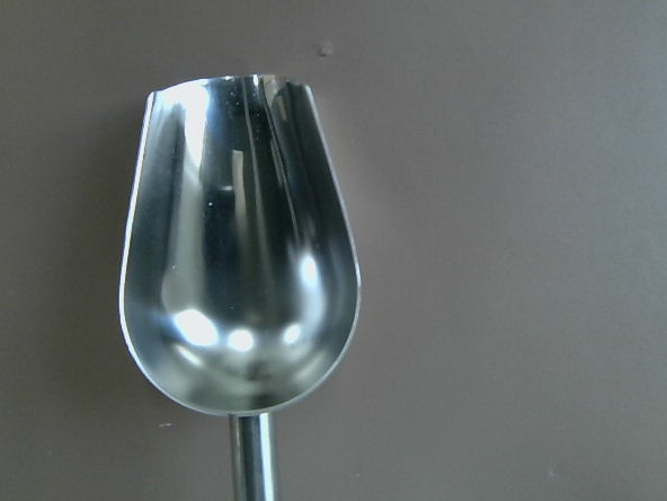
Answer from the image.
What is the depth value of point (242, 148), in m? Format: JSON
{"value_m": 0.233}
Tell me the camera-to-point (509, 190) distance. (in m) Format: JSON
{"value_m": 0.249}
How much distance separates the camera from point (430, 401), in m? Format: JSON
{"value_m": 0.259}
